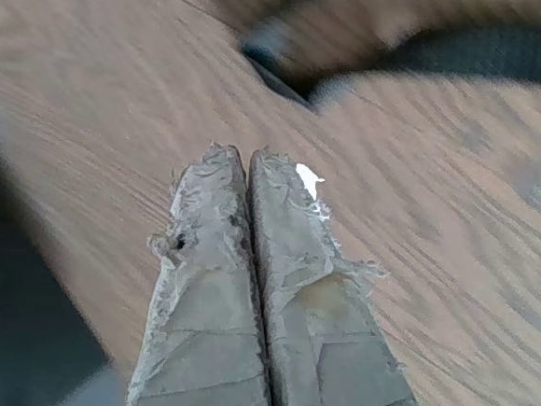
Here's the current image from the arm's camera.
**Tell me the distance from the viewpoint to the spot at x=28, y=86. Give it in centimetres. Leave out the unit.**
45.3

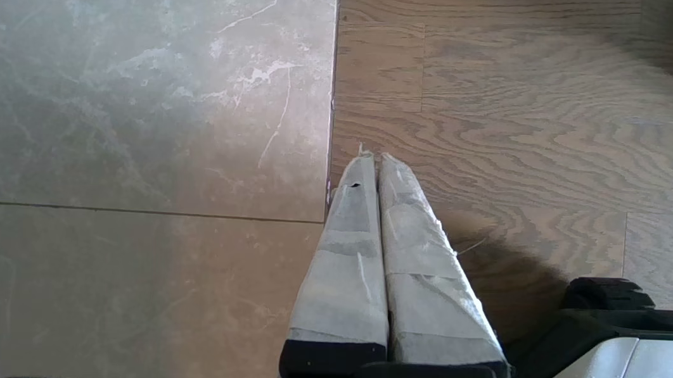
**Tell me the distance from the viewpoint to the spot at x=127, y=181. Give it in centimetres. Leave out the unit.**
60.0

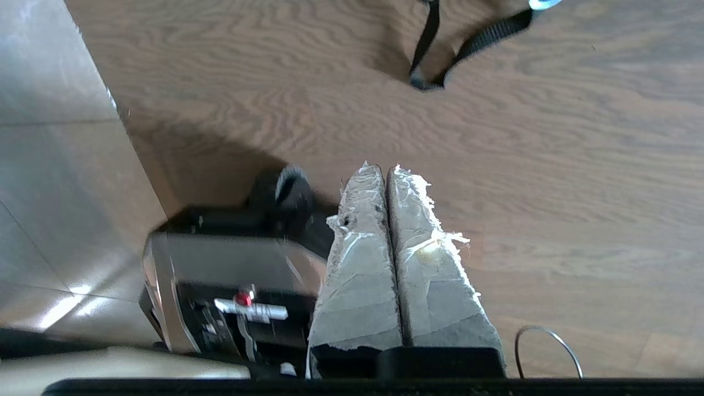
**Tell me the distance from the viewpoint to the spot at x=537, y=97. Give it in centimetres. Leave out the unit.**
51.5

